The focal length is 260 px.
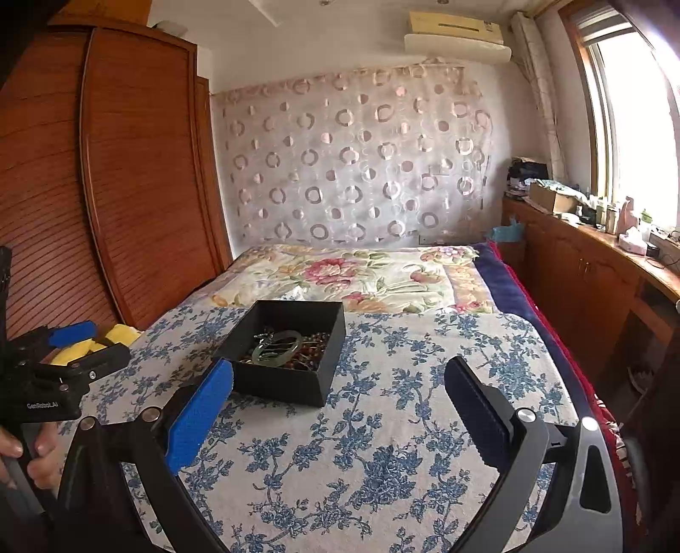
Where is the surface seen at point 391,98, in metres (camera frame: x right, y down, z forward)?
(0.411, -1.468, 1.623)

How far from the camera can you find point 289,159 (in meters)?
1.976

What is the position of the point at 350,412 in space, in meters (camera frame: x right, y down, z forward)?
(0.012, 0.129, 0.249)

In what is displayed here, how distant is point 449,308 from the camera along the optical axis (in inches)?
34.74

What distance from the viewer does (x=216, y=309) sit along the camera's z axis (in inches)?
18.32

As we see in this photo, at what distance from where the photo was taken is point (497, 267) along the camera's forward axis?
1110 millimetres

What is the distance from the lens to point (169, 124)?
885mm

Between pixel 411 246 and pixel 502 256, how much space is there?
0.811 metres

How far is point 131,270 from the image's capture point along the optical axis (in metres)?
0.801

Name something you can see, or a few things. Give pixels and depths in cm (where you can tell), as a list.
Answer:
- yellow plush toy (92, 344)
- pale green bangle (277, 347)
- floral quilt (353, 273): 124.4 cm
- cluttered wooden cabinet (594, 263)
- blue-flowered cloth (382, 447): 20.7 cm
- wooden wardrobe (132, 170): 73.8 cm

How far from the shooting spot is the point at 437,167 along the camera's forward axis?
5.956ft

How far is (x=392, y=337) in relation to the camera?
1.148 feet

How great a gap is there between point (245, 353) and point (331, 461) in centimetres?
18.5

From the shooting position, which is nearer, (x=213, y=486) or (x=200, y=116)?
(x=213, y=486)

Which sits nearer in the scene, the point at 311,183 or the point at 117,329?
the point at 117,329

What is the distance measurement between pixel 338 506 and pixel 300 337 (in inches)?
8.06

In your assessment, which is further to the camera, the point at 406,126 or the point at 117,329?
the point at 406,126

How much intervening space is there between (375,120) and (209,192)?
4.428ft
